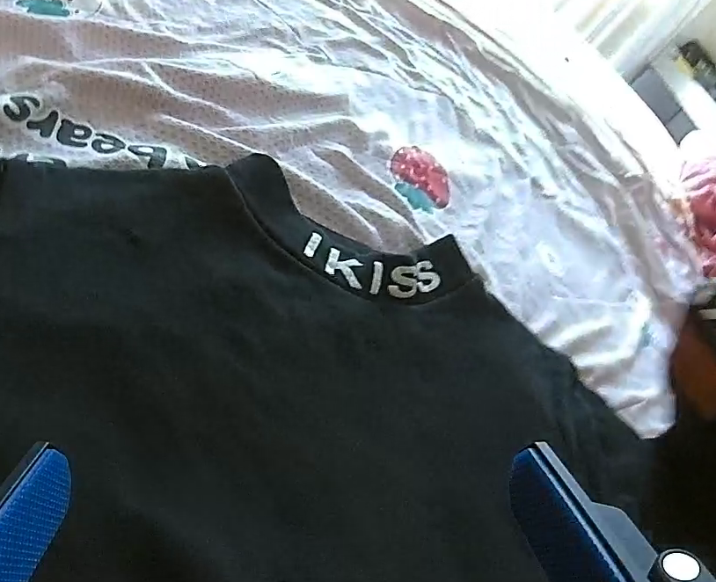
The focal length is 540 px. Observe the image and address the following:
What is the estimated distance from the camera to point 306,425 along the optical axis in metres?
0.218

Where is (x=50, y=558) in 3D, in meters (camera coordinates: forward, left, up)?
(0.128, 0.089, -0.081)

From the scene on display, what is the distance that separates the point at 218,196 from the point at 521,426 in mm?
208

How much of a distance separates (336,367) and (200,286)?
0.233 ft

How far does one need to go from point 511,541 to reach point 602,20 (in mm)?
2949

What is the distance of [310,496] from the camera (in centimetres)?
20.1

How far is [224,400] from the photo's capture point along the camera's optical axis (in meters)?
0.201

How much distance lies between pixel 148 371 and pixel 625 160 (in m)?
0.804

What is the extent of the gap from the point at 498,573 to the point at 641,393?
10.85 inches

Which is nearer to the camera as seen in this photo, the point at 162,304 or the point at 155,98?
the point at 162,304

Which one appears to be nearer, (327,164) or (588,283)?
(327,164)

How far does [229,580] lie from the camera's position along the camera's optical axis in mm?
159

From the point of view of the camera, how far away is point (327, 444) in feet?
0.718

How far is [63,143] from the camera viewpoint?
0.223 meters

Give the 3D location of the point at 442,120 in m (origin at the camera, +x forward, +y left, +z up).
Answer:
(0.481, -0.080, 0.156)

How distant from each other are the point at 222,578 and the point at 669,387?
0.478m

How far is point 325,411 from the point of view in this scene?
227mm

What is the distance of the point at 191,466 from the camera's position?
178 mm

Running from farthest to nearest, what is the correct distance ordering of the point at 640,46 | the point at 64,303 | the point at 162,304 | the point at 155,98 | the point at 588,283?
the point at 640,46 → the point at 588,283 → the point at 155,98 → the point at 162,304 → the point at 64,303

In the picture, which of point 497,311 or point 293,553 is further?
point 497,311

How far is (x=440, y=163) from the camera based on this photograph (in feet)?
1.419

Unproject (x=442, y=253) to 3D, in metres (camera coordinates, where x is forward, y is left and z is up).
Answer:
(0.327, -0.051, 0.023)

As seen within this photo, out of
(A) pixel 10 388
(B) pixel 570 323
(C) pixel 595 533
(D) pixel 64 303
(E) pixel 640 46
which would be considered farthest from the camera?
(E) pixel 640 46
